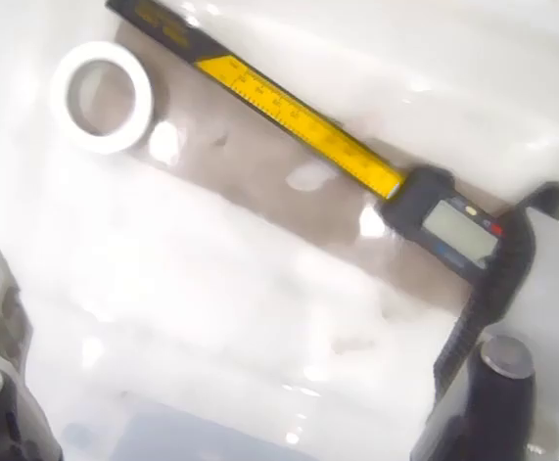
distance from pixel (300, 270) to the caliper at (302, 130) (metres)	0.07
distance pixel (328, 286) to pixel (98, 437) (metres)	0.16
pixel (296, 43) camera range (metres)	0.22
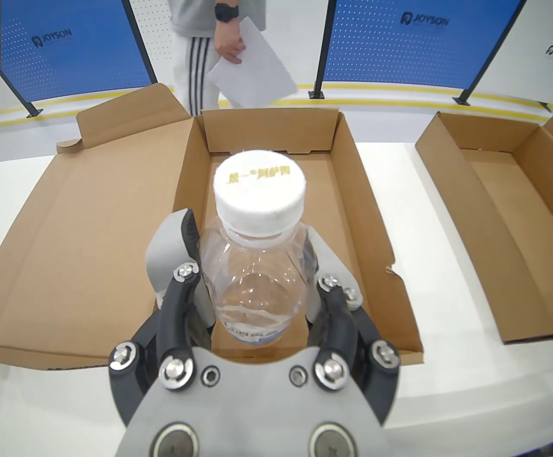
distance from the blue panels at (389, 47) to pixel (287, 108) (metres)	2.15
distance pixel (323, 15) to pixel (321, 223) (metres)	2.02
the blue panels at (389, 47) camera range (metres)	1.61
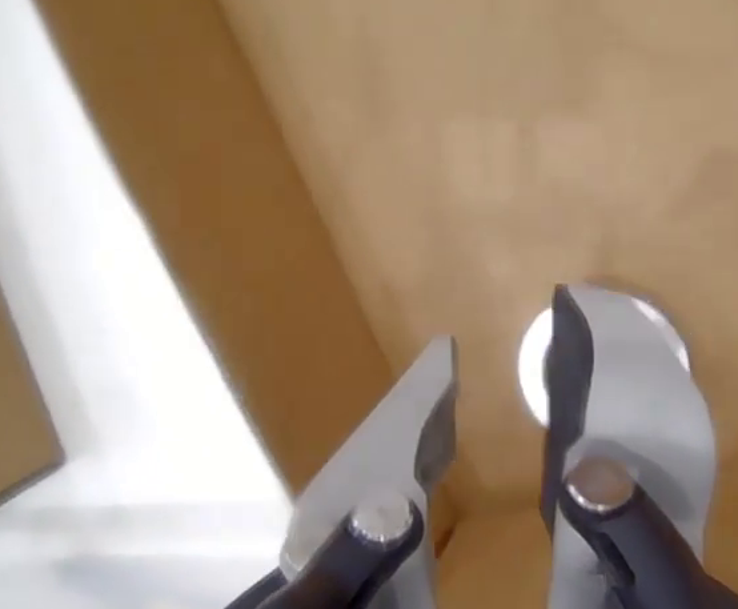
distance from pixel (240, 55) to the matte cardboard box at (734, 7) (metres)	0.14
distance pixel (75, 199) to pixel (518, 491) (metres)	0.19
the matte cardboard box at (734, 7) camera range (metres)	0.15
